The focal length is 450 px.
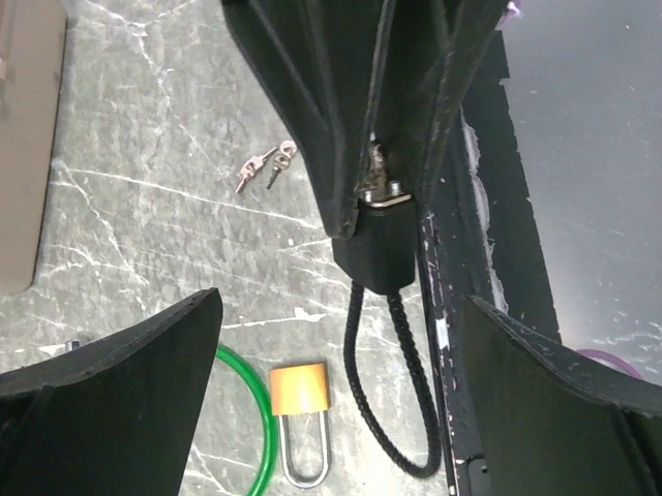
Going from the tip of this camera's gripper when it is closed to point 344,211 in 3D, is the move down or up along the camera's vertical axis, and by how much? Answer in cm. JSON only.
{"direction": "up", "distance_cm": 2.9}

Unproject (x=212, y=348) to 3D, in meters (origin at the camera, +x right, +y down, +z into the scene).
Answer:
(-0.036, 0.031, 0.138)

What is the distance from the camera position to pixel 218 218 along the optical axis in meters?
0.521

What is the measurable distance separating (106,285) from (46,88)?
0.876 feet

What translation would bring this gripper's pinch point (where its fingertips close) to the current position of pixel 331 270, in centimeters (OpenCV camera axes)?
(-0.2, 0.5, 33.1)

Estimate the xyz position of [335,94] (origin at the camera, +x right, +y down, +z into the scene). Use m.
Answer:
(0.001, -0.035, 0.103)

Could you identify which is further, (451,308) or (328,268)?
(328,268)

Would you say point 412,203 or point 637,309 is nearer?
point 412,203

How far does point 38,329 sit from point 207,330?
49.3 centimetres

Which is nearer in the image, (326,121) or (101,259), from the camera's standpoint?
(326,121)

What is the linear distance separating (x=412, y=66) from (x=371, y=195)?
0.038 meters

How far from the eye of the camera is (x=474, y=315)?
13.1 cm

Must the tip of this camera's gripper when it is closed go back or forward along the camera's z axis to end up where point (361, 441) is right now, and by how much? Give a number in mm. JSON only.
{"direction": "forward", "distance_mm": 282}

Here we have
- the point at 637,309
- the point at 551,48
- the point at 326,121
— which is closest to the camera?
the point at 326,121

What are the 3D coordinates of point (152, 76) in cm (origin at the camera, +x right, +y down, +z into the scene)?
(-22.9, -22.1, 59.0)

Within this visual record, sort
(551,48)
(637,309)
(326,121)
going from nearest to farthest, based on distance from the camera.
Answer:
(326,121), (637,309), (551,48)

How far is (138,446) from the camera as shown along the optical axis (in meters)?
0.095

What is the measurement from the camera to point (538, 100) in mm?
484

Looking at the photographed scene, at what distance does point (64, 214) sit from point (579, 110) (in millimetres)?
613

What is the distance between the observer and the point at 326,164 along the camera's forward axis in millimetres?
129

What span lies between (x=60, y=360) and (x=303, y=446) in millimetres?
391

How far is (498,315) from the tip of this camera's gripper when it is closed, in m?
0.053

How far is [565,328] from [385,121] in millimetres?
377

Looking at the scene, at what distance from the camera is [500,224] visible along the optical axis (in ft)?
1.495

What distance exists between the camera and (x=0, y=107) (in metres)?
0.499

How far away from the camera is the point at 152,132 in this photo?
56.7cm

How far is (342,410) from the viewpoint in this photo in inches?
17.38
